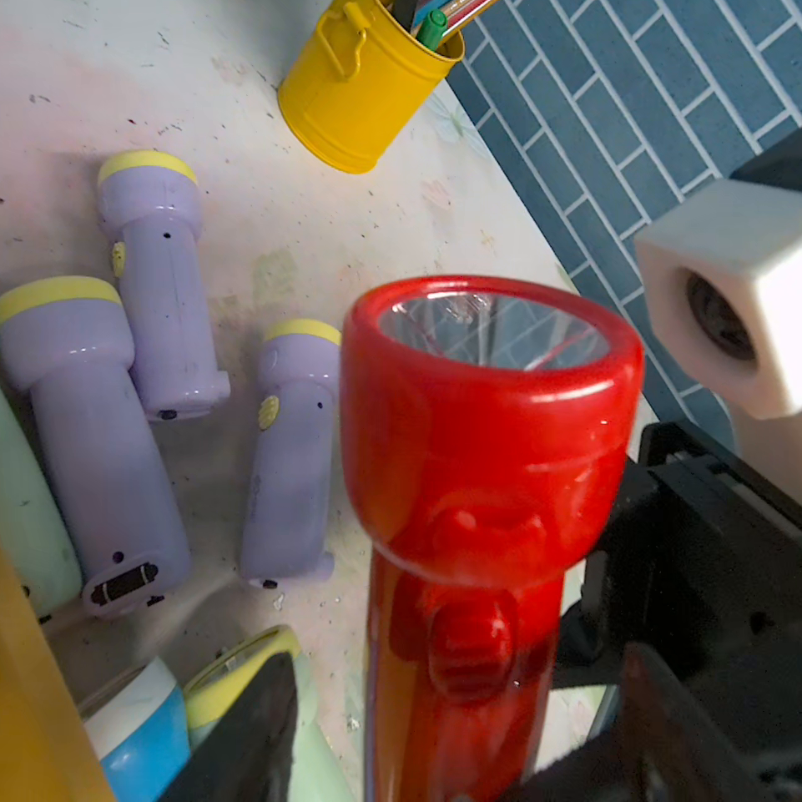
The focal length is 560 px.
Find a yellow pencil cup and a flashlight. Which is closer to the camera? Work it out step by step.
Yellow pencil cup: at (362, 77), depth ≈ 38.5 cm
Flashlight: at (151, 212), depth ≈ 26.7 cm
Compare the depths: 26.7 < 38.5
Answer: flashlight
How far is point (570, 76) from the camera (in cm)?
64.2
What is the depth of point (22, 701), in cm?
14.1
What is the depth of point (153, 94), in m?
0.35
